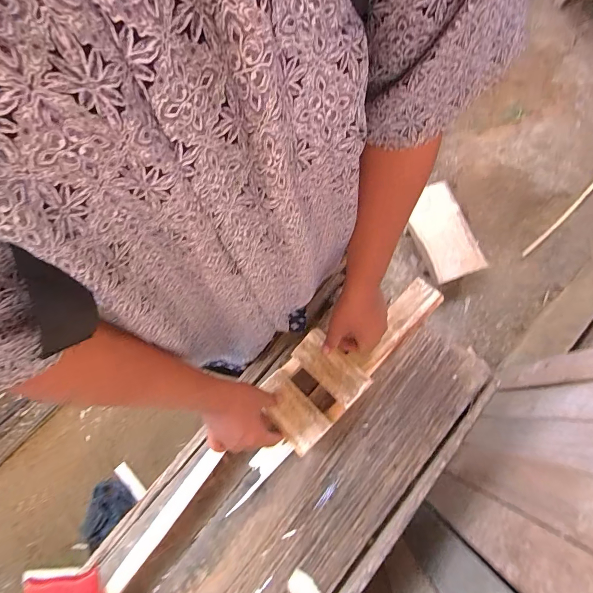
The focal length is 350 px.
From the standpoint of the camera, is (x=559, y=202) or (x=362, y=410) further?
(x=559, y=202)

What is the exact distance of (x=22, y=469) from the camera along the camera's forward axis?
120.0cm

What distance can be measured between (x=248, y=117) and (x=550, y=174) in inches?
56.02

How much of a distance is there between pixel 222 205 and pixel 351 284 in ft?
0.826

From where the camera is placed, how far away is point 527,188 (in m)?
1.229

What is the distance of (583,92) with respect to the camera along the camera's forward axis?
1.314 metres

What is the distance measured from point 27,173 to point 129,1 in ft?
0.279

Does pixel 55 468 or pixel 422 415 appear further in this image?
pixel 55 468

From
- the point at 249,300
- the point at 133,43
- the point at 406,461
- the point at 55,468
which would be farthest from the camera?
the point at 55,468

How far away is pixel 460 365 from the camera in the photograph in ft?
1.910

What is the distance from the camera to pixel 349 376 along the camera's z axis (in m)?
0.544

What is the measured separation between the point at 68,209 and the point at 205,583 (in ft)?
1.935

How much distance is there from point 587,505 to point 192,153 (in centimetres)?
61.5

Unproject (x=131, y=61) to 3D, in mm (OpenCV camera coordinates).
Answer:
(-69, -98, 147)

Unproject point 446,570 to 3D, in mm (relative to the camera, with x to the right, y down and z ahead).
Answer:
(266, 485, 626)

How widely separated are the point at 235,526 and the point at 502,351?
41.91 inches

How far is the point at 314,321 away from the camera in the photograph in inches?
25.19

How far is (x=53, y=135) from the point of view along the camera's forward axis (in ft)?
0.498

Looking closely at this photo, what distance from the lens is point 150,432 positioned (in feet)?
3.946

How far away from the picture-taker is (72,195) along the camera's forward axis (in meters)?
0.181

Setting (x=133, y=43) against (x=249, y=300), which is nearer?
(x=133, y=43)

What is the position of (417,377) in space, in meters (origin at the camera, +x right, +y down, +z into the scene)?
(0.203, 0.135, 0.591)

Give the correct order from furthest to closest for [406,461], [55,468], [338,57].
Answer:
[55,468]
[406,461]
[338,57]
